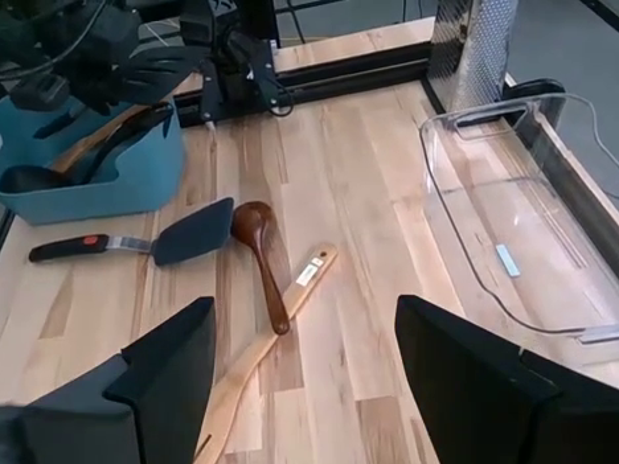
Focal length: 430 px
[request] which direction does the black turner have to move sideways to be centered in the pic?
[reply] right
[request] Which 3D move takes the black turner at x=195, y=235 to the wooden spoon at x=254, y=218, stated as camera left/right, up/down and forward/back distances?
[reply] right: 70 millimetres; up: 21 millimetres; forward: 20 millimetres
